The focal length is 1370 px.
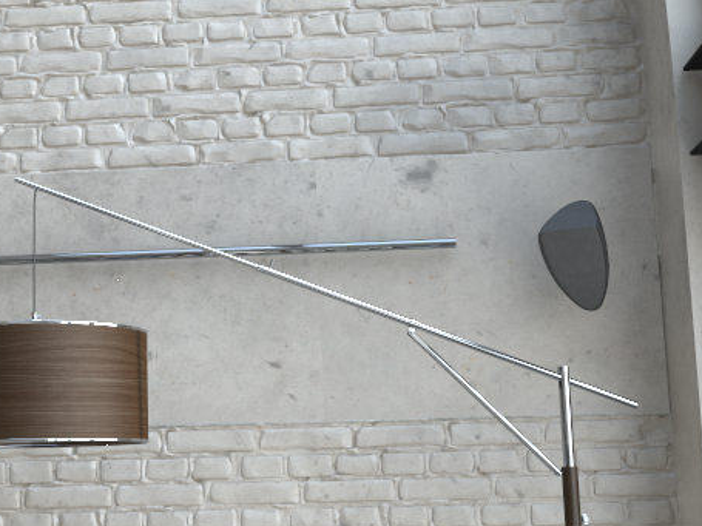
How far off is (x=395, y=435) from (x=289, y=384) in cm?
34

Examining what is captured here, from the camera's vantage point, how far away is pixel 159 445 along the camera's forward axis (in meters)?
3.98

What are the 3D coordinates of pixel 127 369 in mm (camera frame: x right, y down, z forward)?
(-525, 250, 3172)

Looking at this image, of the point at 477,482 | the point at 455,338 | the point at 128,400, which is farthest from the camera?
the point at 477,482

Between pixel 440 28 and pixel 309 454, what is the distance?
1336mm

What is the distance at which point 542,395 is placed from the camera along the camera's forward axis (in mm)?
3984

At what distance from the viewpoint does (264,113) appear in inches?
162

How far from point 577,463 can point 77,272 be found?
1.56m

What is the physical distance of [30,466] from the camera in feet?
13.0

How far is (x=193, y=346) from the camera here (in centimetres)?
402

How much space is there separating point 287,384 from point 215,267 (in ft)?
1.34

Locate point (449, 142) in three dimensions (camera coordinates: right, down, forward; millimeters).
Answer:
(290, -358, 4099)

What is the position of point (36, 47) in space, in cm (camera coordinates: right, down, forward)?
(-98, -67, 417)

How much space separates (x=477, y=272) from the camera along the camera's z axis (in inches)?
159

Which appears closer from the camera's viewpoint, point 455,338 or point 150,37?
point 455,338

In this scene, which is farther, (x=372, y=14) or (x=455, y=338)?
(x=372, y=14)

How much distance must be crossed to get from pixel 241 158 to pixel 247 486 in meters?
0.98

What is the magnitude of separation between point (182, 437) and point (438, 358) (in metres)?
0.88

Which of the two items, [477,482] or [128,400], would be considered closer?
[128,400]

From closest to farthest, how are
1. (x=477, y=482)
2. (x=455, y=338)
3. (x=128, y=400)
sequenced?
(x=128, y=400) → (x=455, y=338) → (x=477, y=482)

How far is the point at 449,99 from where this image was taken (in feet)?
13.5

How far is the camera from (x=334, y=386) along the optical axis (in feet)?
13.1

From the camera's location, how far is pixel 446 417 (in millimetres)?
3978
